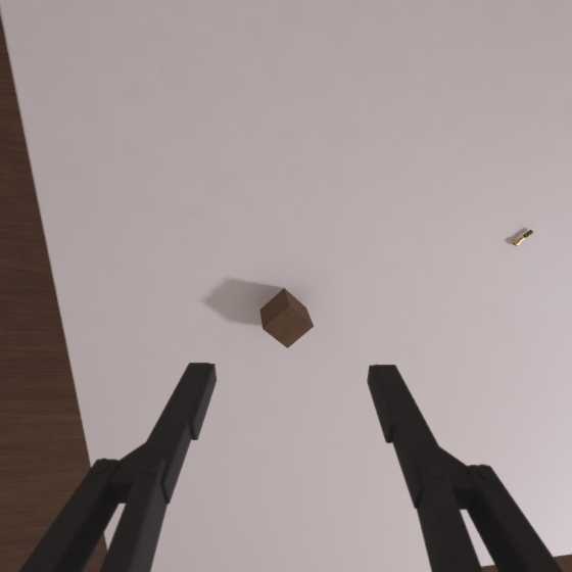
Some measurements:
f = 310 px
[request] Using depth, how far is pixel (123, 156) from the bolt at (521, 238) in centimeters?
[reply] about 35.0 cm
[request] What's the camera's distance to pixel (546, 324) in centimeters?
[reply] about 35.6 cm
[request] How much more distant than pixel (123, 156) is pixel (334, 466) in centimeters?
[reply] about 20.2 cm
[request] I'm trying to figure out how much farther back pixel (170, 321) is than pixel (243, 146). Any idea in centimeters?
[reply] about 5.6 cm
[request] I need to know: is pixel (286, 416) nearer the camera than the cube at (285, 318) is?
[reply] no
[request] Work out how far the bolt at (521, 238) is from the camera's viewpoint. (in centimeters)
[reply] about 29.2 cm
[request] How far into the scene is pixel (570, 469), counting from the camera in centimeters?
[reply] about 52.4 cm
